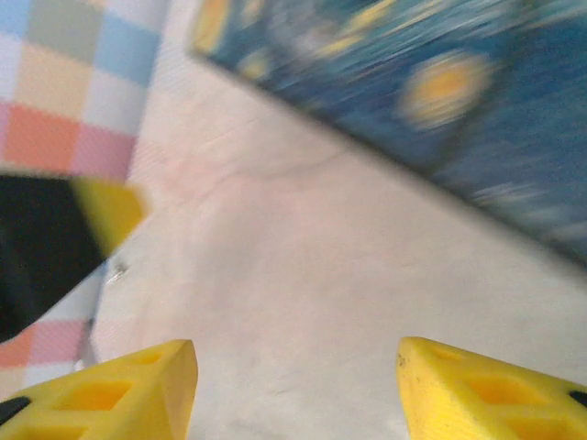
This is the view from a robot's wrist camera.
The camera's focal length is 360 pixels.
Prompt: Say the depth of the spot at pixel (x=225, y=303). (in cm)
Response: 30.2 cm.

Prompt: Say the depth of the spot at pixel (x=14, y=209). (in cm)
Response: 13.1 cm.

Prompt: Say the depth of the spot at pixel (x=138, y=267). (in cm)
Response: 48.0 cm.

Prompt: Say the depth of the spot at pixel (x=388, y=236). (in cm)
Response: 18.9 cm.

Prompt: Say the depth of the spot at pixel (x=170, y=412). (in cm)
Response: 7.7 cm.

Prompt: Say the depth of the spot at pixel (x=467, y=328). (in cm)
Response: 15.3 cm.

